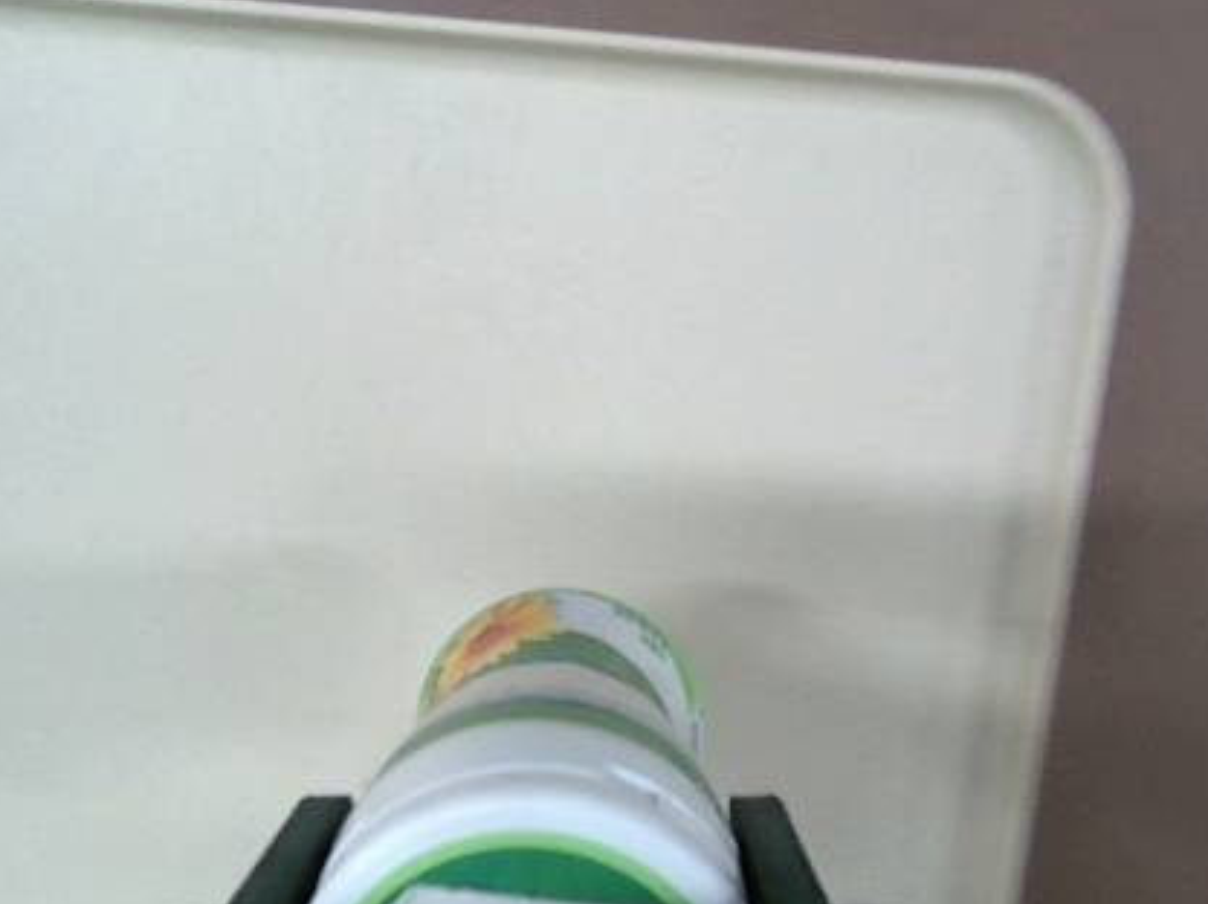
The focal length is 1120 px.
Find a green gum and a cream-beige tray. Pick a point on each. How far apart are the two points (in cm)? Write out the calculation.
Green gum: at (537, 870), depth ~ 12.1 cm
Cream-beige tray: at (111, 334), depth ~ 28.7 cm
Gap in the image plane ~ 14.3 cm
Depth gap = 28.7 - 12.1 = 16.6 cm
Total distance = sqrt(gap in the image plane**2 + depth gap**2) = sqrt(14.3**2 + 16.6**2) = 21.9 cm
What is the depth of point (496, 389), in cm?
28.8
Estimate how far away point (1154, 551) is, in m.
0.29
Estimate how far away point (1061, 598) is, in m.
0.29
